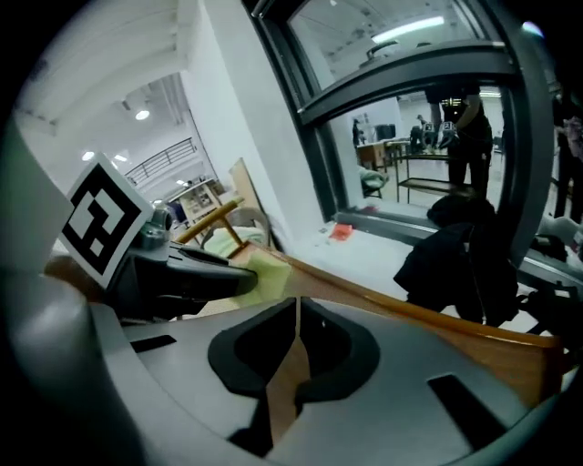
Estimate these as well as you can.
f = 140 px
Question: Camera distance of the spot at [332, 155]?
Answer: around 77.7 centimetres

Question: Estimate the camera's range to the spot at [339, 157].
Answer: around 81.7 centimetres

Question: Let me know whether the spot at [370, 166] is farther from the camera than 200 centimetres. Reply YES or NO.
Answer: YES

Question: For this photo, is the spot at [304, 148] or the spot at [240, 248] closer to the camera?
Answer: the spot at [240, 248]

Question: Of the spot at [313, 289] and the spot at [292, 224], which sits deeper in the scene?
Answer: the spot at [292, 224]

Question: What's the straight distance from the spot at [240, 248] over to the spot at [339, 157]?
Answer: around 81.4 centimetres

Question: In three-dimensional space, how far apart are the spot at [304, 148] and the spot at [292, 224]?
Answer: around 42.3 centimetres

